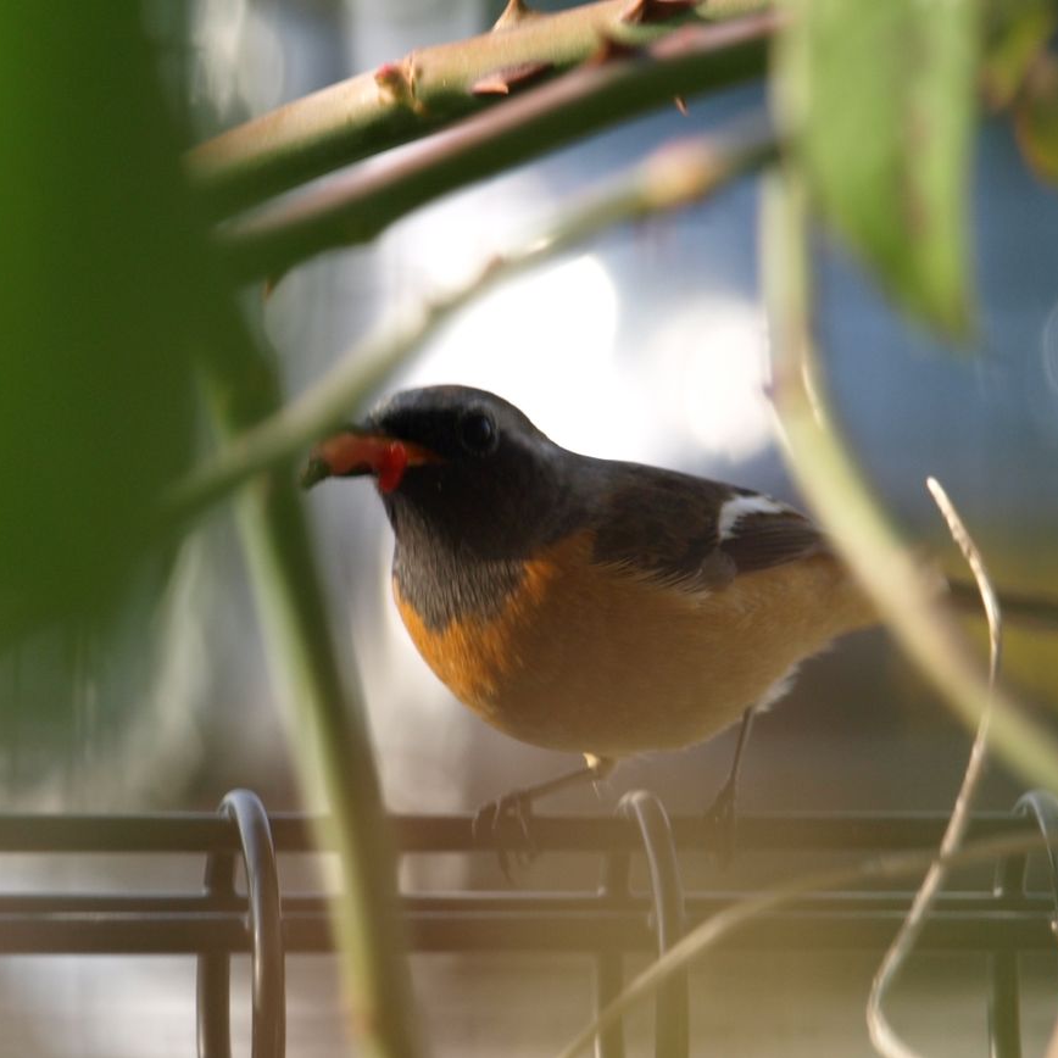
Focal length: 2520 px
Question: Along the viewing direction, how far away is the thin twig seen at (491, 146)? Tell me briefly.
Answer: 13.9 in from the camera.

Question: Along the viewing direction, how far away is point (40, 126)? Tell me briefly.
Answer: 11.4 in from the camera.

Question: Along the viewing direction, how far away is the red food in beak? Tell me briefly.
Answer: 19.8 in from the camera.

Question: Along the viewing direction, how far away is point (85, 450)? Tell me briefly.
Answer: 11.5 in from the camera.

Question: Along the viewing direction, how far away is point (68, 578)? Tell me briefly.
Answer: 11.6 in from the camera.

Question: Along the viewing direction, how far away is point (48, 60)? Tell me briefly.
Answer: 11.4 in from the camera.

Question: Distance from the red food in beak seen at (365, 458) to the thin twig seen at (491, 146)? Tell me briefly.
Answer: Straight line: 6.2 in.

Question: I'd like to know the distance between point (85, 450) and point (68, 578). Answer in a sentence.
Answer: That's roughly 0.6 in.

